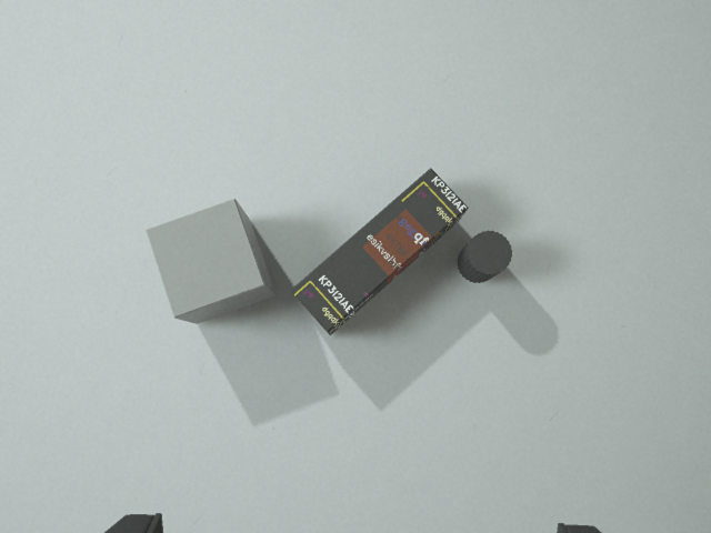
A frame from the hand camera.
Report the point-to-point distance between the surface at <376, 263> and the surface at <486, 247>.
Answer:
44 mm
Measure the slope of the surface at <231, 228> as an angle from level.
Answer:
0°
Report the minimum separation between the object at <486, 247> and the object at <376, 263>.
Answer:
10 mm
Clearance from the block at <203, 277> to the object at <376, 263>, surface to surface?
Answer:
9 mm
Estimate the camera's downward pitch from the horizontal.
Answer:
81°
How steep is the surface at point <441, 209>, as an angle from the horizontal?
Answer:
0°
